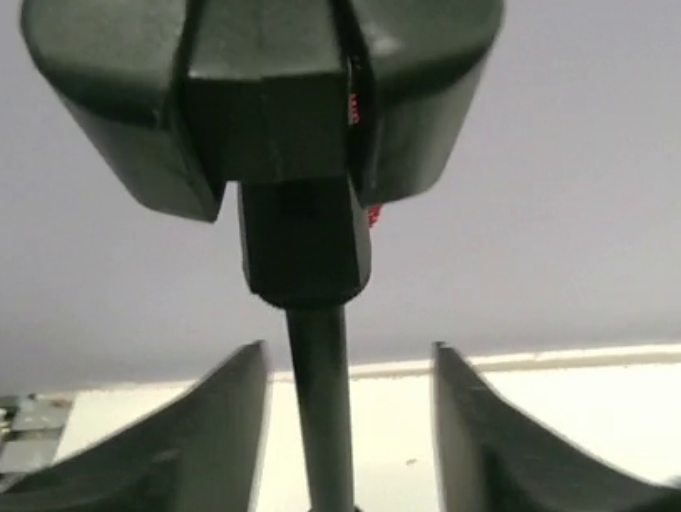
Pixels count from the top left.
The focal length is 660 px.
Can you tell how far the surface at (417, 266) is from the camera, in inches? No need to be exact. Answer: Maybe 15 inches.
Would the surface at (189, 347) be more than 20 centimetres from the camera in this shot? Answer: yes
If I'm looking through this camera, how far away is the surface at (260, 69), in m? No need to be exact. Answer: Its depth is about 0.06 metres.
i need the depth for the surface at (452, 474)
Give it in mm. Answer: It's about 110 millimetres away.
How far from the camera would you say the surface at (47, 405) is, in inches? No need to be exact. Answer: It's about 16 inches away.
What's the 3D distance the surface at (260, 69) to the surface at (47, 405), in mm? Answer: Roughly 398 millimetres in a straight line.
